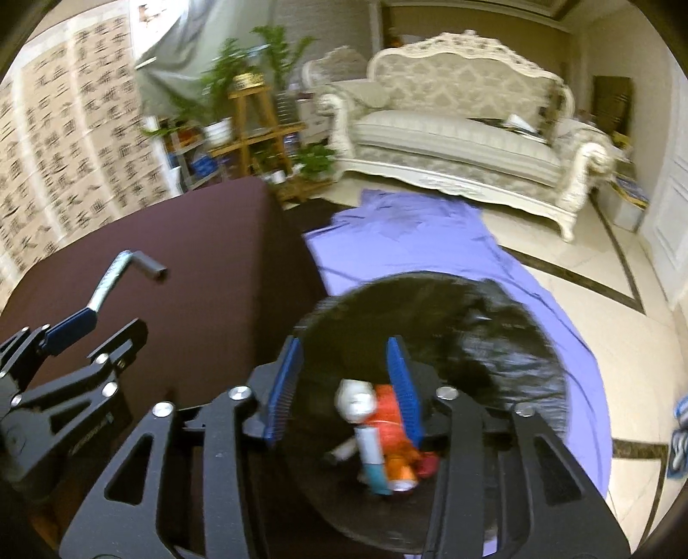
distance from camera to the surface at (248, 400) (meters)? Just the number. 0.072
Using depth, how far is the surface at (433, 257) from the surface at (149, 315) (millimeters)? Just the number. 1106
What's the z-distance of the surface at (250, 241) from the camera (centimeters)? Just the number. 23.9
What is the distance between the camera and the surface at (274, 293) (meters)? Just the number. 0.227
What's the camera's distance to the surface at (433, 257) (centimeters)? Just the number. 112.6
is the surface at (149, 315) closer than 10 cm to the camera no
